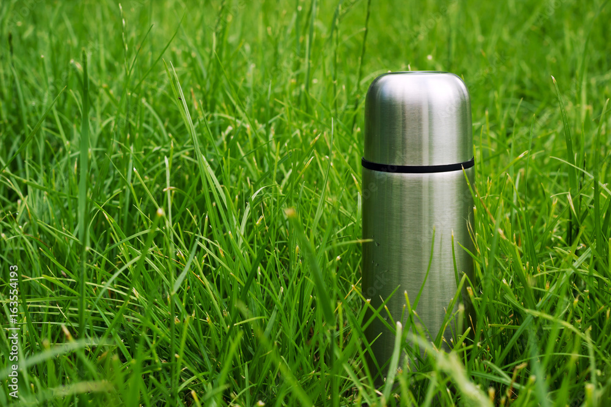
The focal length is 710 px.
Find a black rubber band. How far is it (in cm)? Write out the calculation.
Pixel: (417, 168)
Opposite edges: (365, 166), (475, 163)
Size in the image = √((475 − 365)² + (166 − 163)²) = 110 px
Physical size ≈ 7.0 cm
Depth = focal length × physical size ÷ size in the image = 710 × 7.0 ÷ 110 = 45.2 cm
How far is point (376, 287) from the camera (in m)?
0.478
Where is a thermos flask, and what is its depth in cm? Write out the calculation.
Pixel: (415, 201)
Opposite edges: (379, 379), (423, 71)
Size in the image = √((423 − 379)² + (379 − 71)²) = 311 px
Physical size ≈ 20.1 cm
Depth = focal length × physical size ÷ size in the image = 710 × 20.1 ÷ 311 = 45.9 cm
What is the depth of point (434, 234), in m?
0.448
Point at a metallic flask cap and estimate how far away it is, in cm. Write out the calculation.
Pixel: (418, 119)
Opposite edges: (365, 118), (470, 121)
Size in the image = √((470 − 365)² + (121 − 118)²) = 105 px
Physical size ≈ 6.6 cm
Depth = focal length × physical size ÷ size in the image = 710 × 6.6 ÷ 105 = 44.6 cm
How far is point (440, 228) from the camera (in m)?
0.460
